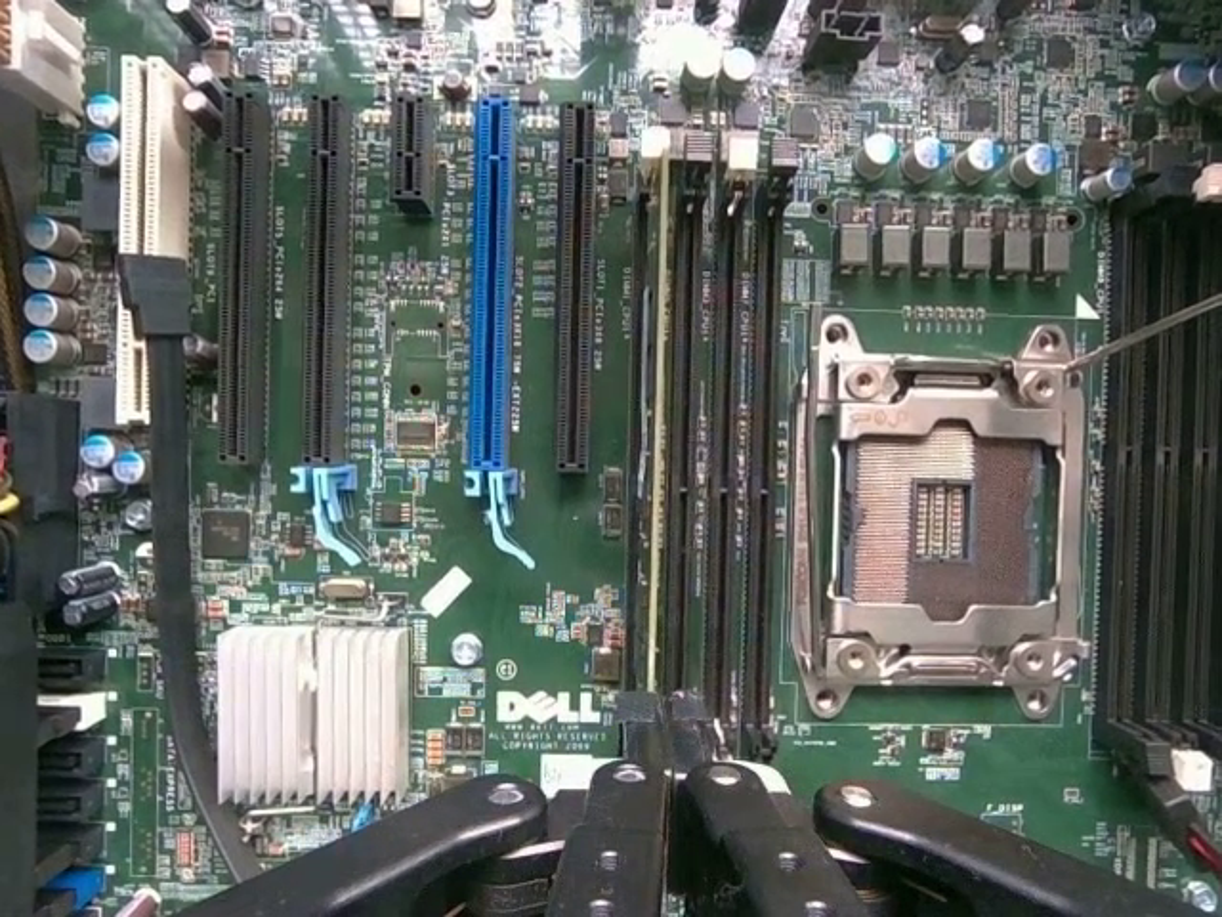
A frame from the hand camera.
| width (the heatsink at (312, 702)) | 1.8 inches |
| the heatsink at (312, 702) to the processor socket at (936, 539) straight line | 6.4 inches |
